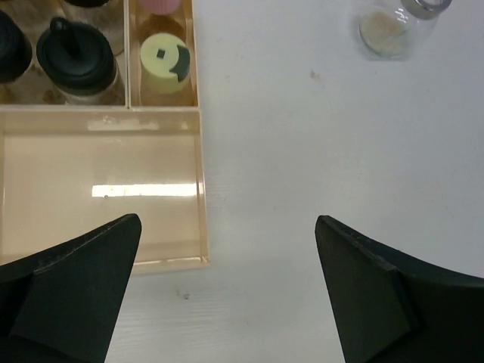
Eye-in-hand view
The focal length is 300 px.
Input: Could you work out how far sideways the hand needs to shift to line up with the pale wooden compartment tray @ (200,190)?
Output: left by 0.043 m
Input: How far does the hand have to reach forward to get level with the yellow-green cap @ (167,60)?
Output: approx. 0.186 m
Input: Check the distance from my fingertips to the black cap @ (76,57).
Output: approx. 0.219 m
